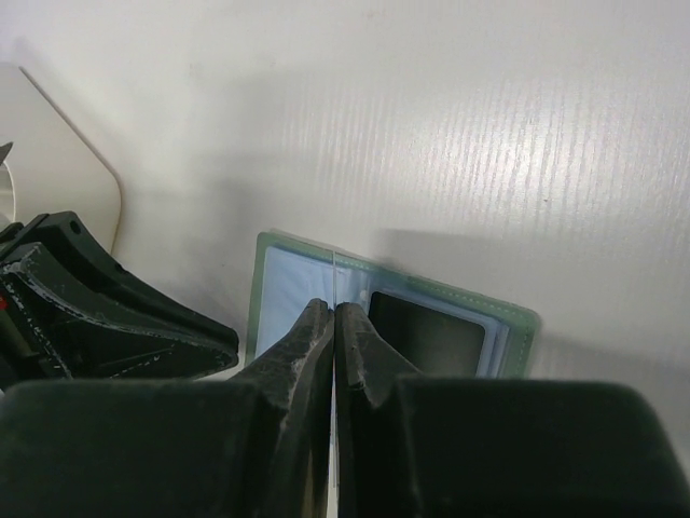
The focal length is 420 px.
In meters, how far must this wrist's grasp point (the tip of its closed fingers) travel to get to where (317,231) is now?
0.089

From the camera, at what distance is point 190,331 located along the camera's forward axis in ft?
0.774

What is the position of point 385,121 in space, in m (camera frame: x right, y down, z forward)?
(0.021, -0.064, 0.202)

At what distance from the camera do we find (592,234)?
0.501ft

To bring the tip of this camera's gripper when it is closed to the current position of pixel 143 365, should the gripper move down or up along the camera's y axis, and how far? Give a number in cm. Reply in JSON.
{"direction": "down", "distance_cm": 4.1}

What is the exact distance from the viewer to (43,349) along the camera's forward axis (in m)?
0.198

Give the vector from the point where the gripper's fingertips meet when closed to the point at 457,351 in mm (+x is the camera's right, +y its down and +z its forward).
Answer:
(52, 23, 34)

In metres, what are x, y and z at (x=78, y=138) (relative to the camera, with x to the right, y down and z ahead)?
(-0.249, -0.110, 0.395)

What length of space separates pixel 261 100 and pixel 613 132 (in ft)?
0.609

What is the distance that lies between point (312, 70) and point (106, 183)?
22.6 centimetres

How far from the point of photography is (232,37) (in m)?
0.267

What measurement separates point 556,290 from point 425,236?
5.9 centimetres

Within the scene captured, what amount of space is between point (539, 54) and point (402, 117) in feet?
0.200

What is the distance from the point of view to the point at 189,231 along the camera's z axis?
0.306 m

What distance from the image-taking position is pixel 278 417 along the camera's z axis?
0.042m

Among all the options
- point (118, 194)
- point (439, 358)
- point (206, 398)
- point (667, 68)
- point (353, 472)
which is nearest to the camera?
point (206, 398)

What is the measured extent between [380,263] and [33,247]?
0.521 feet

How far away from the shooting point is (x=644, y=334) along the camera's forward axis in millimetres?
145

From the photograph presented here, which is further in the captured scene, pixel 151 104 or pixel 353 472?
pixel 151 104

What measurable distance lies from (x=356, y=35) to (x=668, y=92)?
136 mm

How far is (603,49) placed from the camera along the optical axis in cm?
14.8

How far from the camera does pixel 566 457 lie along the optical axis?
2.9cm

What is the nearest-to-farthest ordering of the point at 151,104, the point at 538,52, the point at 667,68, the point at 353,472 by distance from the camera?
the point at 353,472 < the point at 667,68 < the point at 538,52 < the point at 151,104

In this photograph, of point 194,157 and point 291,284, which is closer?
point 291,284

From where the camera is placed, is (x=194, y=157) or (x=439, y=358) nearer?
(x=439, y=358)

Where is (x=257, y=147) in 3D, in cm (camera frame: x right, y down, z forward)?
(-5.2, -6.6, 25.7)

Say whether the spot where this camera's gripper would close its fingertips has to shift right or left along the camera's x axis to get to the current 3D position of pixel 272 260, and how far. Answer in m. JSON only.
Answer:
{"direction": "left", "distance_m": 0.039}
